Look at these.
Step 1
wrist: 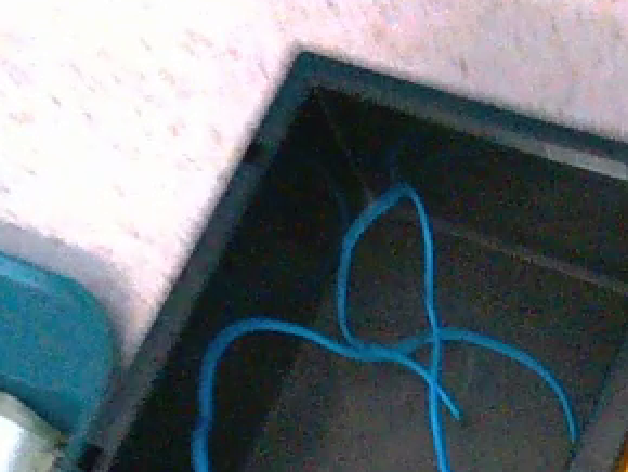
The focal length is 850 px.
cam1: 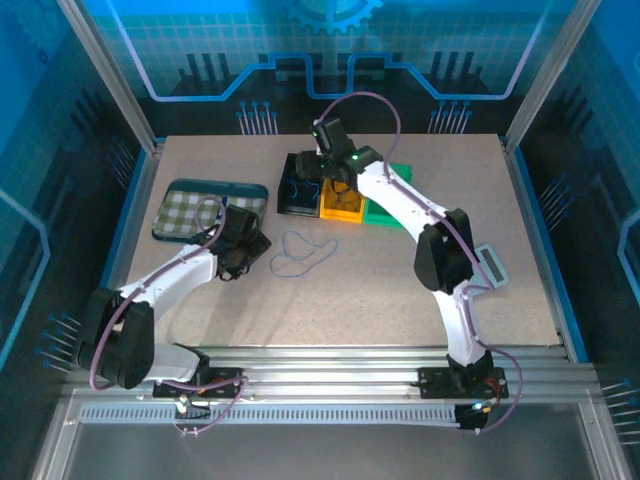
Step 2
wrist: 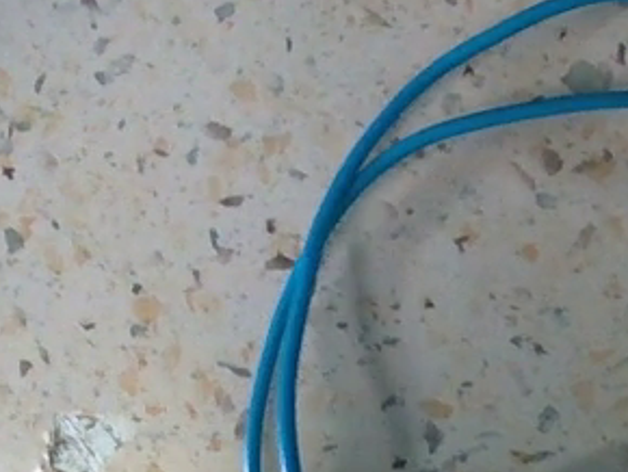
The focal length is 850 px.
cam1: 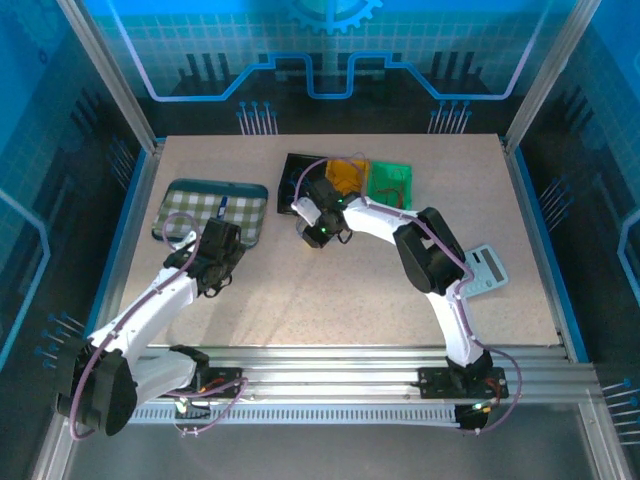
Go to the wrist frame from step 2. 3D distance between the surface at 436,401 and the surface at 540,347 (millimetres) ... 13
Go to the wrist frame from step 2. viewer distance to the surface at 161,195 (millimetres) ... 100
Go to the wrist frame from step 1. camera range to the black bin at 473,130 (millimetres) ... 215
